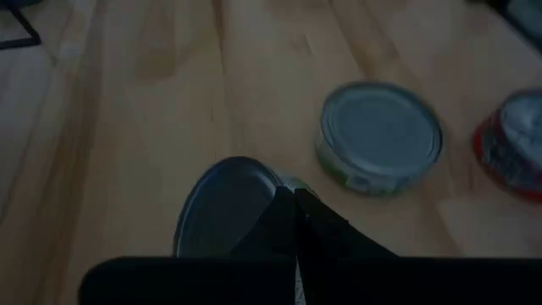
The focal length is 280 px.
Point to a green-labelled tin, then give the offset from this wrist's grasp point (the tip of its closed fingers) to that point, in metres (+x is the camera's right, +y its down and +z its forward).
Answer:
(381,135), offset (0.067, -0.033, 0.084)

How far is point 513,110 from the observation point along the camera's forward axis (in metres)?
0.21

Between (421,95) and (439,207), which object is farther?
(421,95)

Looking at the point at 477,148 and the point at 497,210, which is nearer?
the point at 497,210

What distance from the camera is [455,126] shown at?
0.787 feet

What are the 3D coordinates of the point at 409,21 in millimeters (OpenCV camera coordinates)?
(162, -158, 323)

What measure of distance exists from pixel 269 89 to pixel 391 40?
6.18 inches

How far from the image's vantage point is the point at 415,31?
0.31 meters

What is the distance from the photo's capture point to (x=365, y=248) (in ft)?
0.20

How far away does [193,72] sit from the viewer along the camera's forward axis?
26.7 cm

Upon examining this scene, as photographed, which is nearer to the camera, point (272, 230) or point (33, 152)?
point (272, 230)

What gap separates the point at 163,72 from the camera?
0.874 feet

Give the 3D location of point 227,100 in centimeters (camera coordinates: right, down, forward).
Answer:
(-4.1, -4.9, 24.9)

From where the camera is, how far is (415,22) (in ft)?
1.06

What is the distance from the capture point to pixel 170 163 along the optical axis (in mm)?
213

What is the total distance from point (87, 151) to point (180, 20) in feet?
0.60

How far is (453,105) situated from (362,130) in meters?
0.12

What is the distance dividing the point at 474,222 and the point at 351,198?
0.291ft
